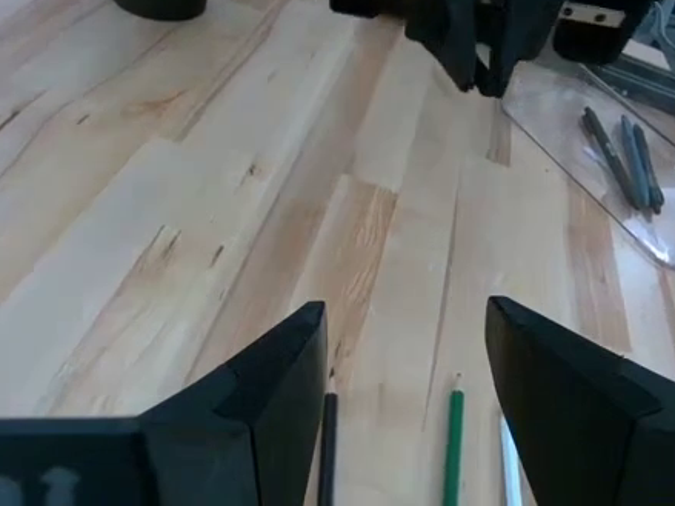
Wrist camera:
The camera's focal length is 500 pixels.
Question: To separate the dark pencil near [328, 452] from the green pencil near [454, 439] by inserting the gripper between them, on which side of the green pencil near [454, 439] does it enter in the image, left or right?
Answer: Left.

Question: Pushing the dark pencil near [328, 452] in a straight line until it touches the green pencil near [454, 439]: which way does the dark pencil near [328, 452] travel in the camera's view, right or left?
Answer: Right.

